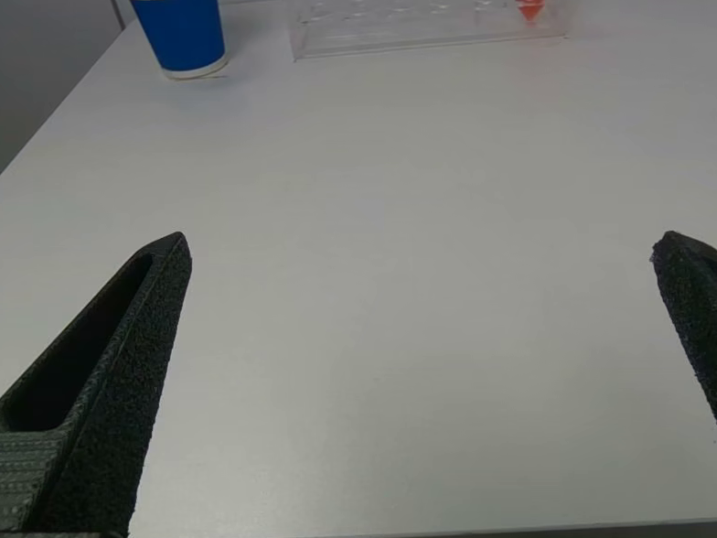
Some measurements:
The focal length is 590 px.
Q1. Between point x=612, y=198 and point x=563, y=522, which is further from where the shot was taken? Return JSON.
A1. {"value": "point x=612, y=198"}

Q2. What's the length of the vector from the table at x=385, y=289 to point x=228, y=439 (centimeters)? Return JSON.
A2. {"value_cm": 10.5}

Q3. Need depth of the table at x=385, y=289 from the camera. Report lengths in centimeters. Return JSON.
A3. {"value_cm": 29.8}

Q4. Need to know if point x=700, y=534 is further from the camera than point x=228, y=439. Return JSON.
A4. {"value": false}

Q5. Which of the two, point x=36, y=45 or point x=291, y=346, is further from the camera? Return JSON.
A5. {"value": "point x=36, y=45"}

